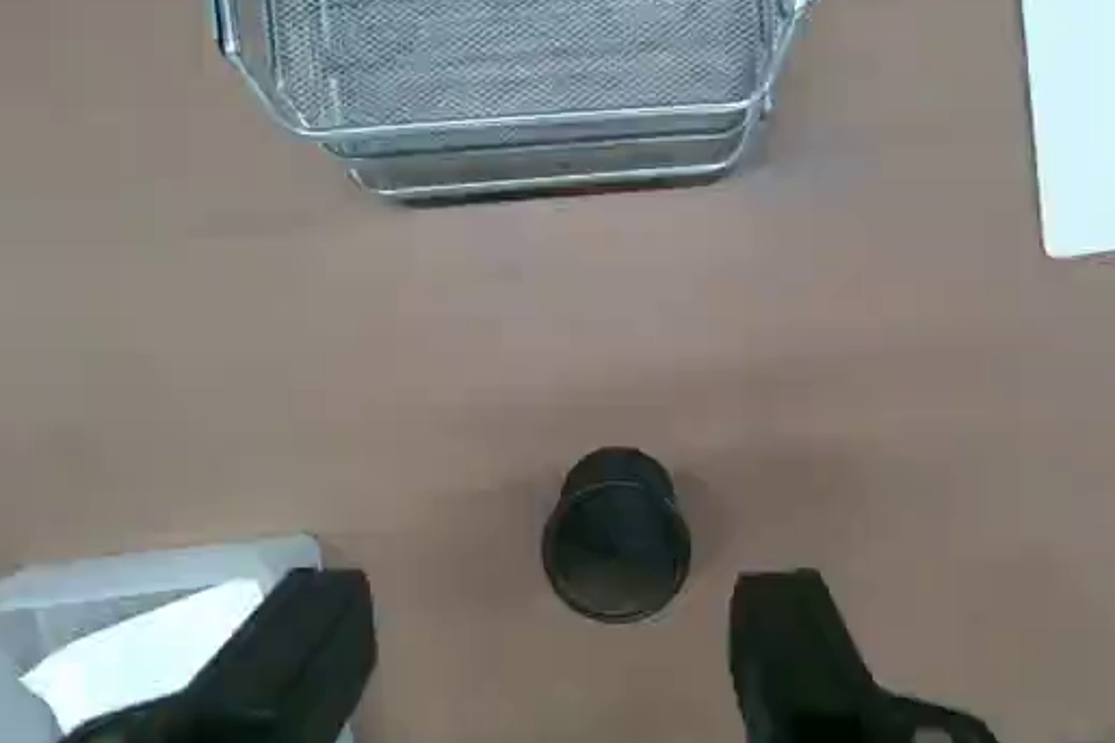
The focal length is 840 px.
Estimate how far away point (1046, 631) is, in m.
0.600
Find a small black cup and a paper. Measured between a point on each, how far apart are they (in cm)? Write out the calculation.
Small black cup: at (615, 538), depth ≈ 50.0 cm
Paper: at (143, 657), depth ≈ 61.2 cm
Offset across the image ≈ 36.7 cm
Depth offset = 61.2 - 50.0 = 11.2 cm
Distance = √(offset across the image² + depth offset²) = √(36.7² + 11.2²) = 38.4 cm
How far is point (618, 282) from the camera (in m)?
0.580
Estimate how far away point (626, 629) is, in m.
0.605
